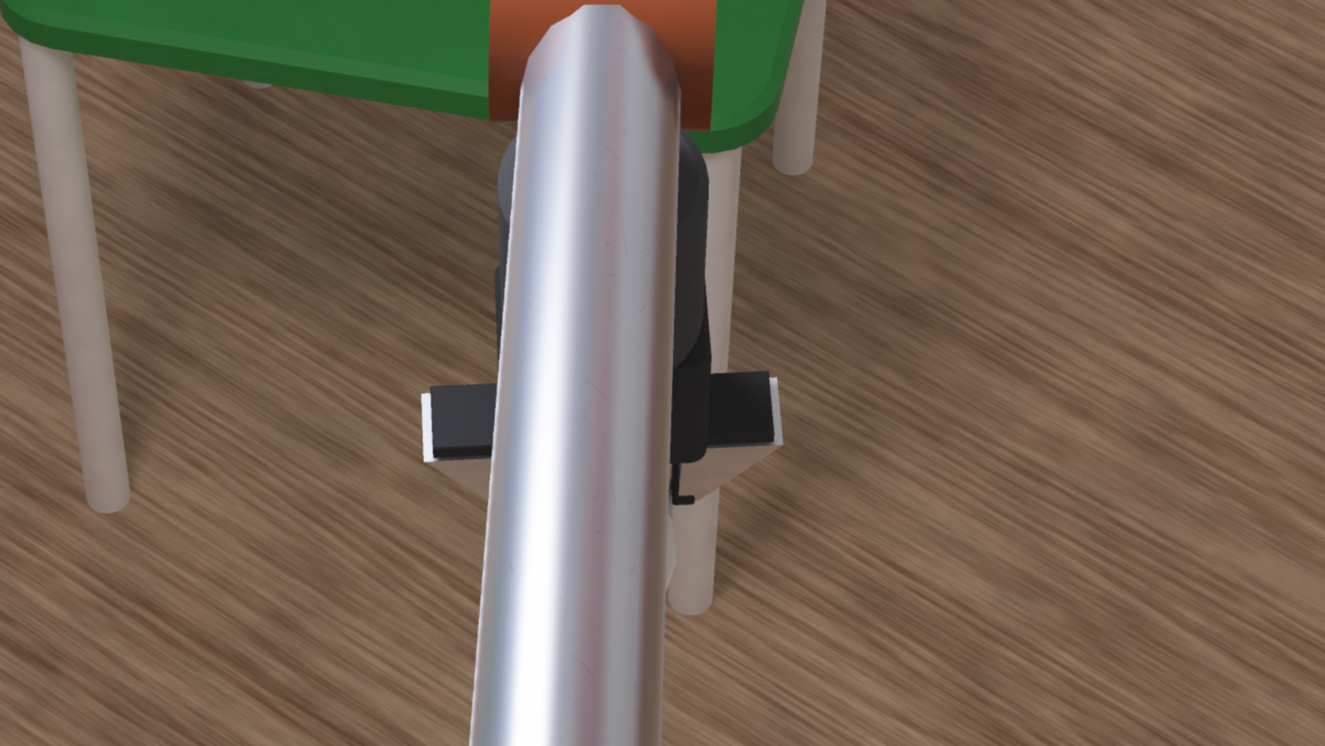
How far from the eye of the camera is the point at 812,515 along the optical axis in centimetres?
247.3

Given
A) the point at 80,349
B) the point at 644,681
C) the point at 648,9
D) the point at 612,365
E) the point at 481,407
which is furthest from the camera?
the point at 80,349

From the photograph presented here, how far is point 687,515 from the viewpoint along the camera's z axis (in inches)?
92.16

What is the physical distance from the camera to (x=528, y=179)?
926mm

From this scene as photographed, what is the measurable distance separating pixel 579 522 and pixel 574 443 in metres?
0.024

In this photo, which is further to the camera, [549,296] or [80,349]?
[80,349]

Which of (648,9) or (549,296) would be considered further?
(648,9)

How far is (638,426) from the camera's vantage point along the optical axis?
0.859 metres

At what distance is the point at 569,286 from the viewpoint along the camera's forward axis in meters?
0.886

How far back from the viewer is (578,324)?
877 mm

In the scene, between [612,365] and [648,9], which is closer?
[612,365]

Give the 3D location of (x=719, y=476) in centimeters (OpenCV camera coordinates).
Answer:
(1.8, 3.2, 118.0)

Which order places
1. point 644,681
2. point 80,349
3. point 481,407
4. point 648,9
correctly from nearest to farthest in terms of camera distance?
point 644,681 < point 648,9 < point 481,407 < point 80,349

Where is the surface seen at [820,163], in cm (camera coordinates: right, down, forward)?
(10.9, -14.5, 266.5)

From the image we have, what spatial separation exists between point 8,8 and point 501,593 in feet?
4.424

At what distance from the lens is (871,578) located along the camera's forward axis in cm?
244.2

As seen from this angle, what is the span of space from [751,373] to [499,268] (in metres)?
0.092

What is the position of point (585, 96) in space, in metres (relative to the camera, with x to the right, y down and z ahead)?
(-0.019, -0.067, 0.937)

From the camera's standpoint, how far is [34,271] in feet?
8.476

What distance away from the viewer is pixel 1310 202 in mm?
2655

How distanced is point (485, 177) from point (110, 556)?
0.399m

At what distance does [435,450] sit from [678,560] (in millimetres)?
1240
